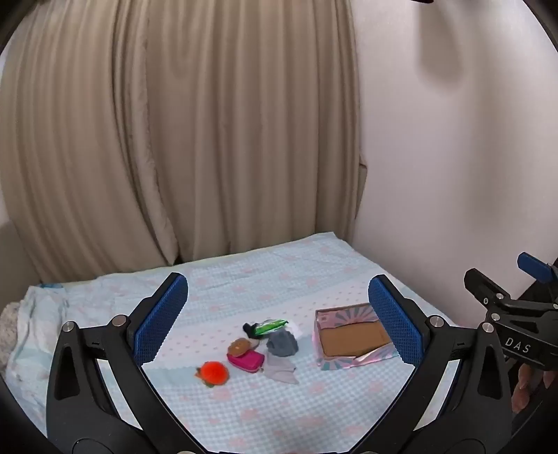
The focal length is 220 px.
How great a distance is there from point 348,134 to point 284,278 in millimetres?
862

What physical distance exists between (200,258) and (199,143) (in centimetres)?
59.1

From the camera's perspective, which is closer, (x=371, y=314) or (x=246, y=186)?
(x=371, y=314)

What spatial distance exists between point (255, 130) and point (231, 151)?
0.507 feet

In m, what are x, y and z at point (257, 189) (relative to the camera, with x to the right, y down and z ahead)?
(-0.110, -0.137, 1.108)

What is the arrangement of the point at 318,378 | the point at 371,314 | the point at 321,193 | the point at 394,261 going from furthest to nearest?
the point at 321,193 → the point at 394,261 → the point at 371,314 → the point at 318,378

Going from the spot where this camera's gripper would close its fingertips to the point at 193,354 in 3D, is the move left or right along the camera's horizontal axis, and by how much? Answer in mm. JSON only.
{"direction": "left", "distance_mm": 307}

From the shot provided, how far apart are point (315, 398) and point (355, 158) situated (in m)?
1.175

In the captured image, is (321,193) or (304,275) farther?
(321,193)

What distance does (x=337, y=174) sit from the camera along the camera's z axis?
48.12 inches

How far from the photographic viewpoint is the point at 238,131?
91.9cm

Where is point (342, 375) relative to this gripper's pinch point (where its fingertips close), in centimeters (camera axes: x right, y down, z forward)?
(19.9, 46.2, 38.3)

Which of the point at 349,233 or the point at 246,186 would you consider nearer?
the point at 246,186

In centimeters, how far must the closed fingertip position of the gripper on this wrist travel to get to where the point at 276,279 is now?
90.1

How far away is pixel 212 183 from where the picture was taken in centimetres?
98.8

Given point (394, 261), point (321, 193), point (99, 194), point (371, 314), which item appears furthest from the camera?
point (321, 193)

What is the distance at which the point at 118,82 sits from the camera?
0.624 metres

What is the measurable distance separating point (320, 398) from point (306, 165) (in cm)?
105.5

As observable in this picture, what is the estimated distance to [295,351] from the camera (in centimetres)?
60.2

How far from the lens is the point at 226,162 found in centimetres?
100.8

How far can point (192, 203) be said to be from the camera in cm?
102.6

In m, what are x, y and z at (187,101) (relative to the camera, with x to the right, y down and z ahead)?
(-0.419, -0.524, 0.825)

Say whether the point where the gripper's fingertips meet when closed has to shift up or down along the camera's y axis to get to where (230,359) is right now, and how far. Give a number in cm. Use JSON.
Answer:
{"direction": "down", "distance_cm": 42.5}

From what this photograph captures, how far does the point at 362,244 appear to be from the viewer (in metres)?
1.342

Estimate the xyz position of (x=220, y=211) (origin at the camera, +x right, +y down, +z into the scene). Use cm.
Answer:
(-29.7, -2.3, 108.0)

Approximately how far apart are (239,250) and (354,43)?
4.554 ft

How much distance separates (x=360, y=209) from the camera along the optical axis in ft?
4.302
